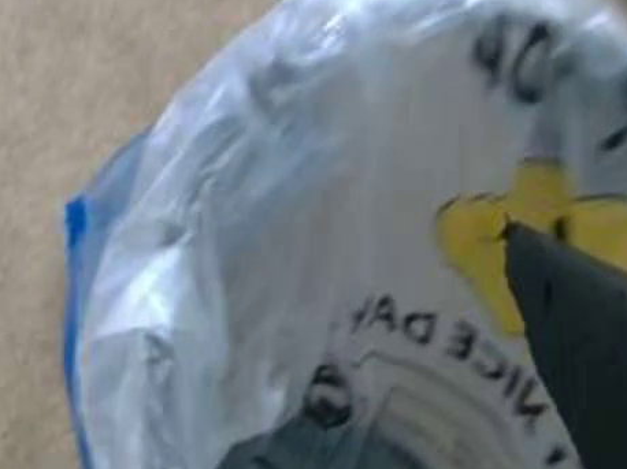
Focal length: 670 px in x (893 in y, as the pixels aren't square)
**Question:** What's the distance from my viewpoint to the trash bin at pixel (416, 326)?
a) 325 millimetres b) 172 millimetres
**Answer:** a) 325 millimetres

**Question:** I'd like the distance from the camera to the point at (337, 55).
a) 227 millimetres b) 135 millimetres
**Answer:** a) 227 millimetres

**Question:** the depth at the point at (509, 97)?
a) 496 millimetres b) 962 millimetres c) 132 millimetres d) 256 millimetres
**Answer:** d) 256 millimetres

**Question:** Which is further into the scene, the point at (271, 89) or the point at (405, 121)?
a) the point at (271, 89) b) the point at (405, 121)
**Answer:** b) the point at (405, 121)

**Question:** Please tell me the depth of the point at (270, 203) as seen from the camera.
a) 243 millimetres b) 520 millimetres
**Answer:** a) 243 millimetres

